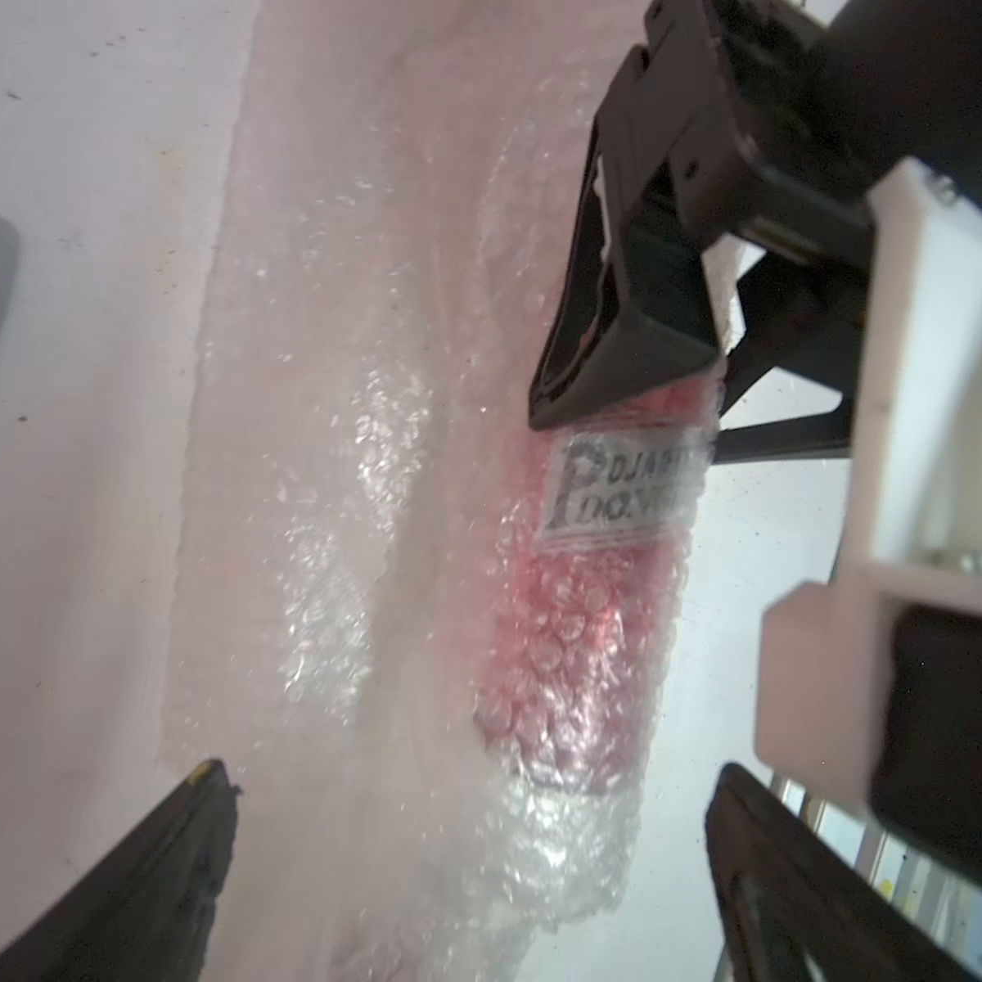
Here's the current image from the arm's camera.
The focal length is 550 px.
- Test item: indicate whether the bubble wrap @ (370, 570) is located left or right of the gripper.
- left
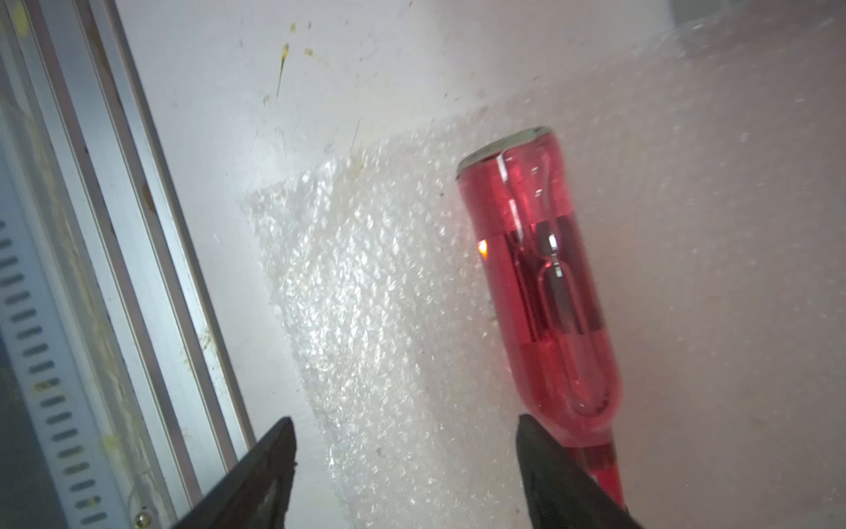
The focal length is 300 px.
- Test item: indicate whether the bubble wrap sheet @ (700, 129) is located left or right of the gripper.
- right
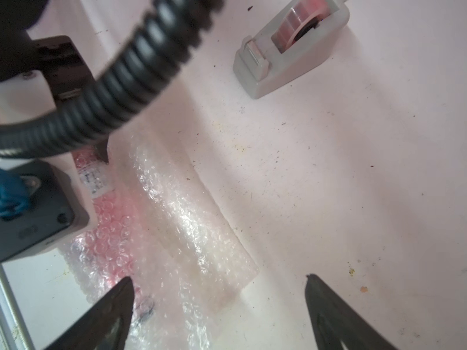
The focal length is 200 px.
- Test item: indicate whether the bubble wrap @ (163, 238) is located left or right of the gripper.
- left
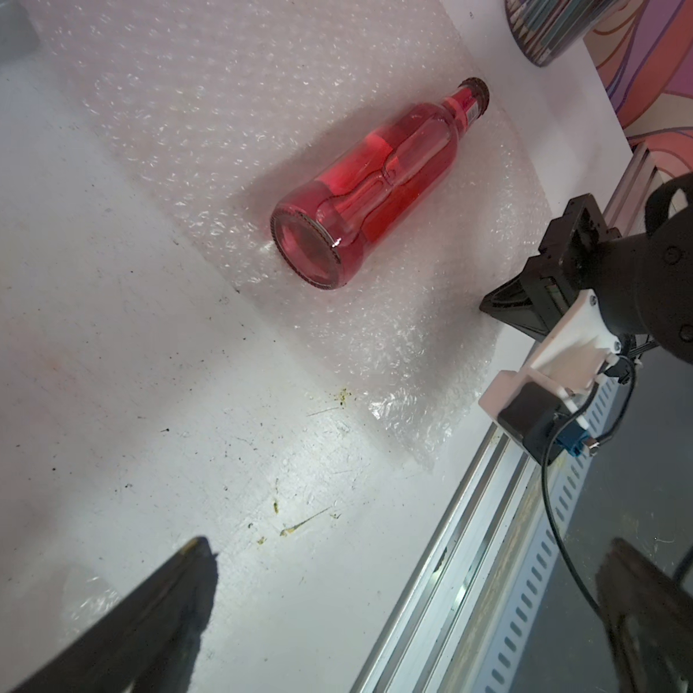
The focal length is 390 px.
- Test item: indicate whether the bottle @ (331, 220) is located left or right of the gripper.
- left
